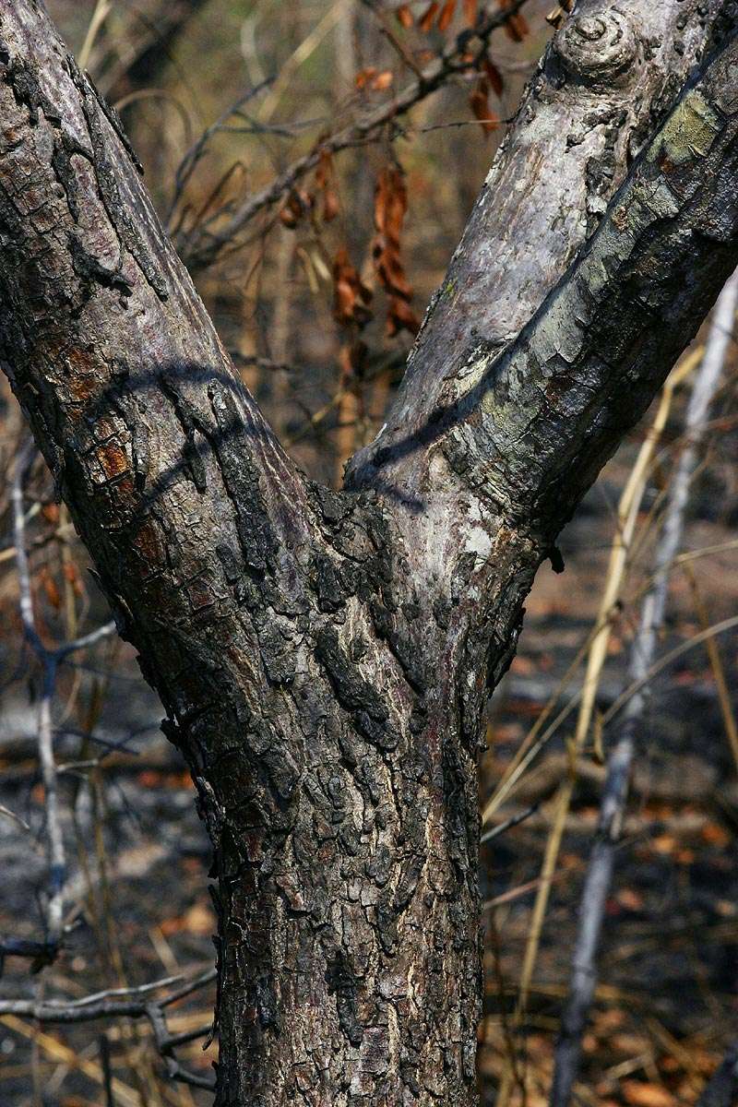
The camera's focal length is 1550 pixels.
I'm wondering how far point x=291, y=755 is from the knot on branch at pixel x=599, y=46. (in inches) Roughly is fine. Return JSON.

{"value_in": 18}

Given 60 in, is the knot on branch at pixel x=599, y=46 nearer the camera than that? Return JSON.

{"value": true}

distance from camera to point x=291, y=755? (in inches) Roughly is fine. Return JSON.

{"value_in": 34}

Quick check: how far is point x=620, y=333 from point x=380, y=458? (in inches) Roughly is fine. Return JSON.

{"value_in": 6}

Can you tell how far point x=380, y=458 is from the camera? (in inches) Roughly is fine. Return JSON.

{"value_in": 36}

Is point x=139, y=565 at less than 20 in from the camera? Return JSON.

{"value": false}

